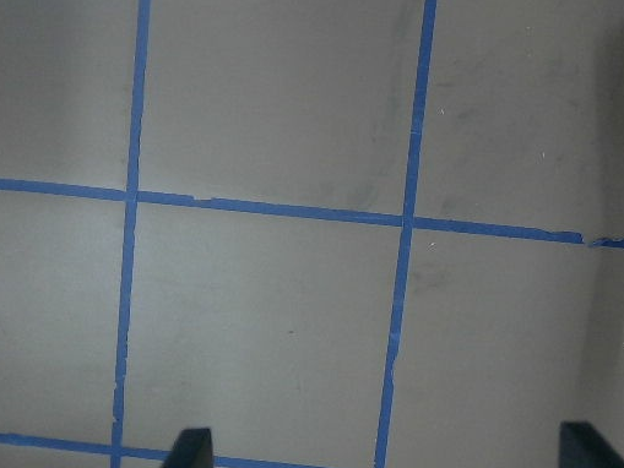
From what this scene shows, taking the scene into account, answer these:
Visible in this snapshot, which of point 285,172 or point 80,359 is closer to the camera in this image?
point 285,172

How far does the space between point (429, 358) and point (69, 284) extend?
0.334 m

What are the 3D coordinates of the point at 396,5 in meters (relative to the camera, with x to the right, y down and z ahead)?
(0.072, -0.194, 0.475)

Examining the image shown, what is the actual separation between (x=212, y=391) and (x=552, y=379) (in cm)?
31.0

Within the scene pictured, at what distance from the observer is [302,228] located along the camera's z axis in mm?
504

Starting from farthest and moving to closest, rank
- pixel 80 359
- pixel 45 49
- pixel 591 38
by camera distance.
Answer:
pixel 80 359 → pixel 45 49 → pixel 591 38

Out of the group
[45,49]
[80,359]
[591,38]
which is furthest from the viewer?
[80,359]

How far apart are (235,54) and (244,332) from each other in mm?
246

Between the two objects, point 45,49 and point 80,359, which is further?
point 80,359

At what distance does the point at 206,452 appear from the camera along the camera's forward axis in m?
0.139

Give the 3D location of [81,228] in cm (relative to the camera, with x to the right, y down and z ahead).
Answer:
(-20.6, -0.5, 52.1)

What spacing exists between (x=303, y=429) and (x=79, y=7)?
0.423 m

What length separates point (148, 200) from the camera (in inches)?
20.19

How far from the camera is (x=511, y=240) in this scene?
19.31 inches

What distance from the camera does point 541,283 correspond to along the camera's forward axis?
1.616 feet

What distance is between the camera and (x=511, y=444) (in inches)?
20.13

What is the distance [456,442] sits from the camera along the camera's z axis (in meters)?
0.515

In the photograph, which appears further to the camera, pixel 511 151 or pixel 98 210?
pixel 98 210

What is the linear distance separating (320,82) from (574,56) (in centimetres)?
21.7

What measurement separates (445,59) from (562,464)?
15.69 inches

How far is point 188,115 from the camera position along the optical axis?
50.1 centimetres

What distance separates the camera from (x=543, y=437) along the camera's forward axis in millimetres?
508

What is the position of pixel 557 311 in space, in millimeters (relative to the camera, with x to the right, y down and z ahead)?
(219, 70, 494)
